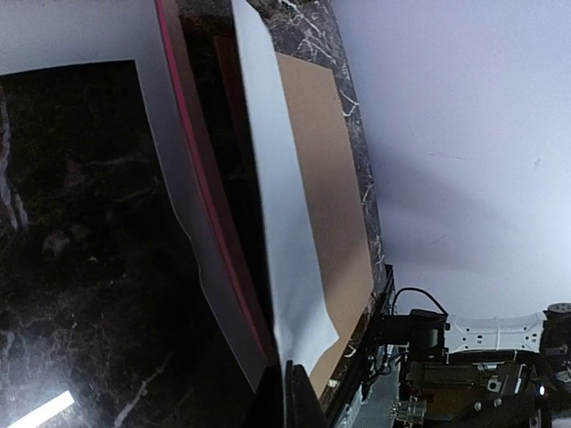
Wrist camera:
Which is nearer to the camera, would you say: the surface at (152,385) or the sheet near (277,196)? the surface at (152,385)
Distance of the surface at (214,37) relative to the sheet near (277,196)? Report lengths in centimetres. approx. 15.4 cm
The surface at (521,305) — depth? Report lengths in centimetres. approx. 60.3 cm
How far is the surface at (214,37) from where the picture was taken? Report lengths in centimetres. approx. 22.8 cm
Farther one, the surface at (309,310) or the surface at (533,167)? the surface at (533,167)
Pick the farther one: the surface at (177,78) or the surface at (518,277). the surface at (518,277)
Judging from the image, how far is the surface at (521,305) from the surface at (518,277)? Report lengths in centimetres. approx. 8.8 cm
